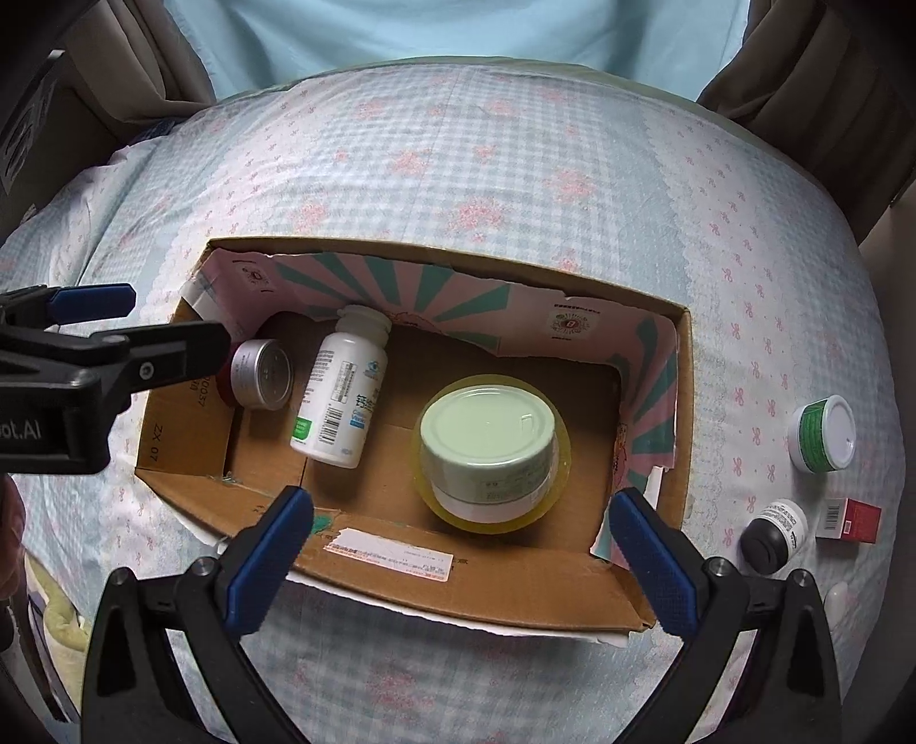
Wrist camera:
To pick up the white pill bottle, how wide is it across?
0.047 m
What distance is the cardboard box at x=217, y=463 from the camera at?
0.227 m
